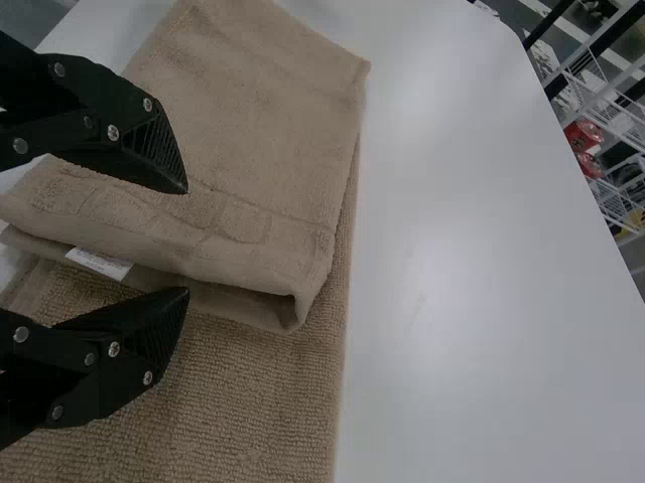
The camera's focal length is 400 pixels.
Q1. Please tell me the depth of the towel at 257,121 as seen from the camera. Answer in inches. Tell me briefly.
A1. 11.9 inches from the camera.

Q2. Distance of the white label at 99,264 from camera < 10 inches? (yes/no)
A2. Yes.

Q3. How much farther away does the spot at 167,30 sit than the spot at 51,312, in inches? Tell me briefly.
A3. Looks like 5.2 inches.

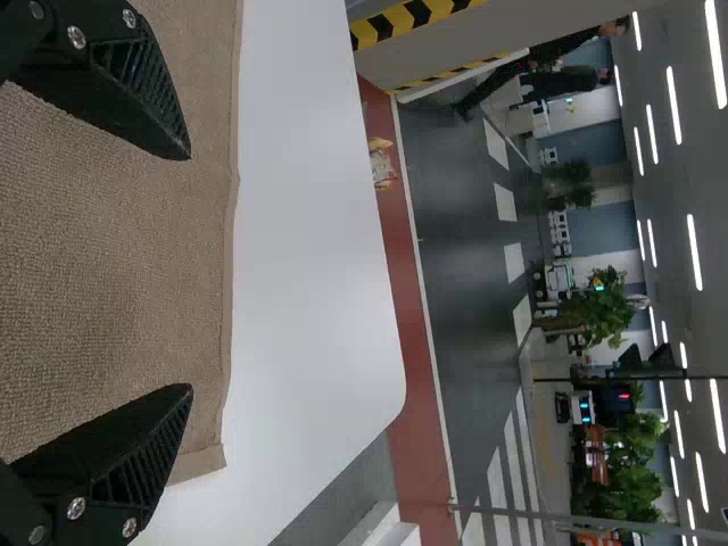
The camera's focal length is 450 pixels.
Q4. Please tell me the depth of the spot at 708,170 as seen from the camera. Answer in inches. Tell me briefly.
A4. 238.2 inches from the camera.

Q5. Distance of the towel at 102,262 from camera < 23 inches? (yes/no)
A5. Yes.

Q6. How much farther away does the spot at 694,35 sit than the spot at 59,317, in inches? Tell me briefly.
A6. Looks like 220.5 inches.

